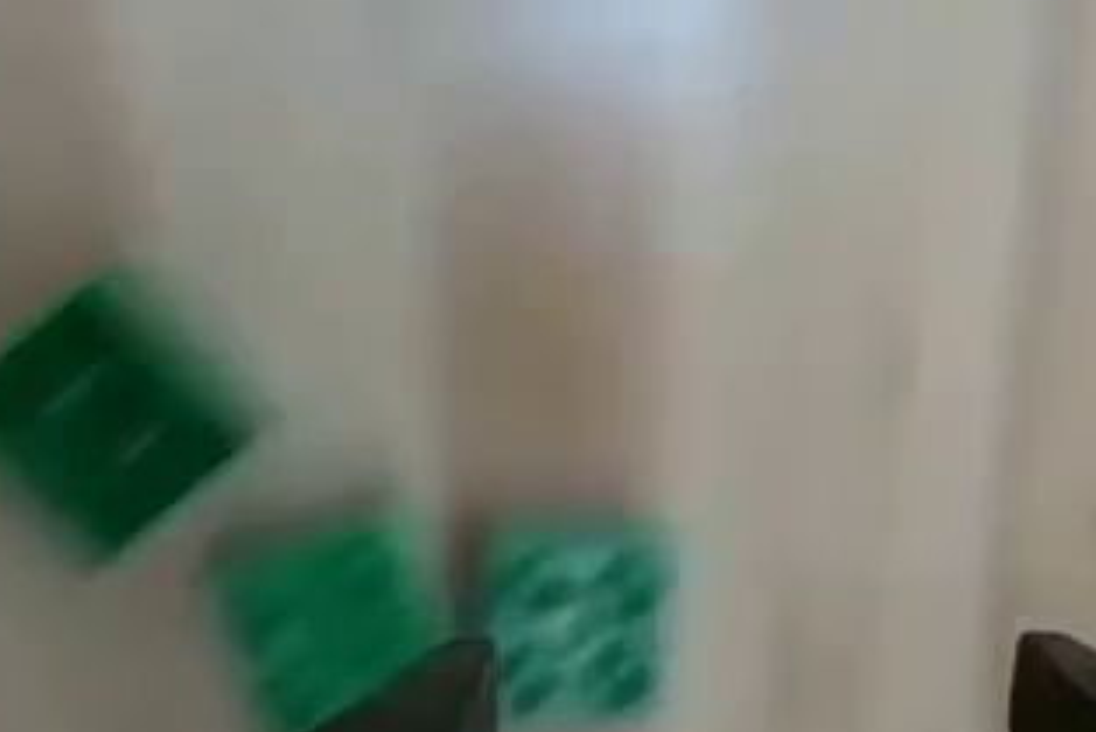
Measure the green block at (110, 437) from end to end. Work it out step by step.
Real size: about 3.2 cm
Edges: (21, 329), (171, 510)
Apparent size = sqrt((171 - 21)^2 + (510 - 329)^2) = 235 px
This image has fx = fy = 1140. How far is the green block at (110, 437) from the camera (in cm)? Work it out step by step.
Distance = focal length * real size / apparent size = 1140 * 3.2 / 235 = 15.5 cm
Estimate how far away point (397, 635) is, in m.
0.180
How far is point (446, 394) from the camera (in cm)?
19.0
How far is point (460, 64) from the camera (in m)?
0.175
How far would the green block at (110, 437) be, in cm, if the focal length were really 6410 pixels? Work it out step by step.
Distance = focal length * real size / apparent size = 6410 * 3.2 / 235 = 87.3 cm
